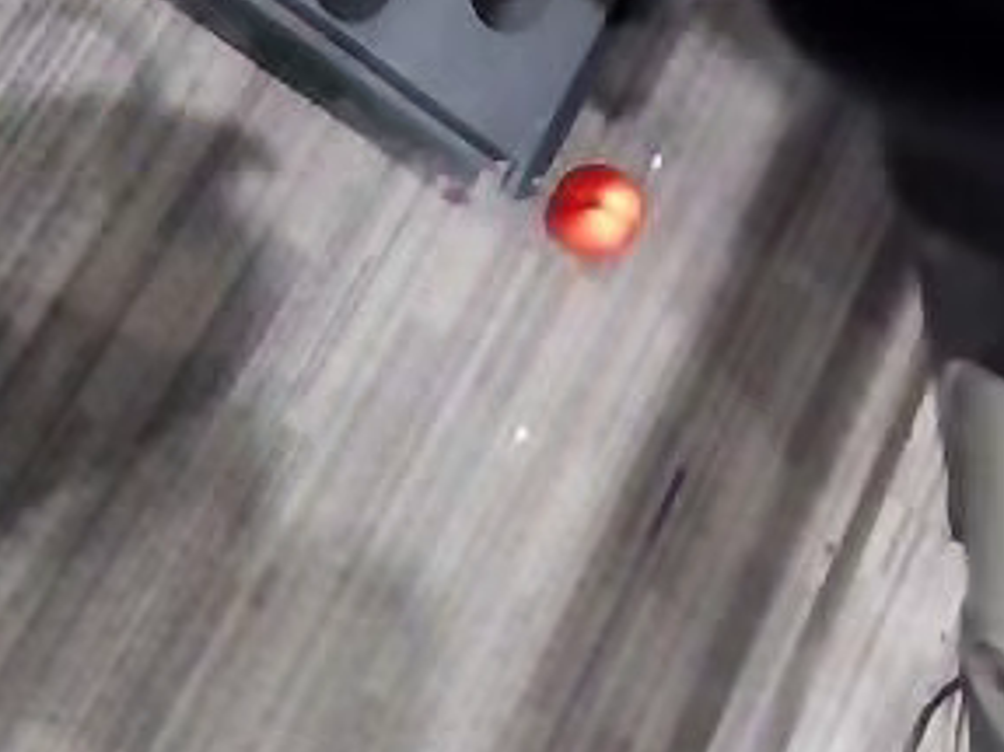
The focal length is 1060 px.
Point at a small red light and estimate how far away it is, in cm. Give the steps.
Position in the image: (596, 208)
Opposite edges: (575, 253), (617, 169)
Apparent span = sqrt((617 - 575)**2 + (253 - 169)**2) = 94 px
Real span ~ 6.3 cm
Depth = focal length * real span / apparent span = 1060 * 6.3 / 94 = 71.0 cm
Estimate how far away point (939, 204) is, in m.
0.079
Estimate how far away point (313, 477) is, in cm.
67.0
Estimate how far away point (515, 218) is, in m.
0.717
